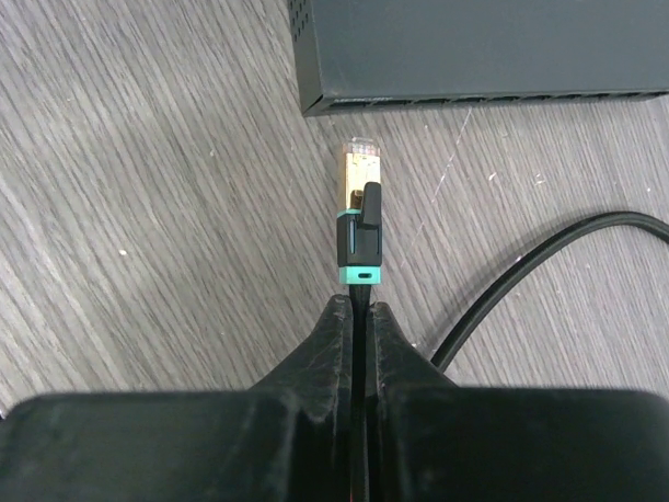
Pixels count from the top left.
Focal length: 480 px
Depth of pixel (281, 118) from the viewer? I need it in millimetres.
154 mm
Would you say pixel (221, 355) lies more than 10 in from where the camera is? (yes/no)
No
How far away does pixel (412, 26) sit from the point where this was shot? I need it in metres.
0.140 m
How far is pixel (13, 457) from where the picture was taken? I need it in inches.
1.3 in
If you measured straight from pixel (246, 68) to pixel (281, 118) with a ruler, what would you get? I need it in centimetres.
1.8 cm
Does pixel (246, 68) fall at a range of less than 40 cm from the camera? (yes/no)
Yes
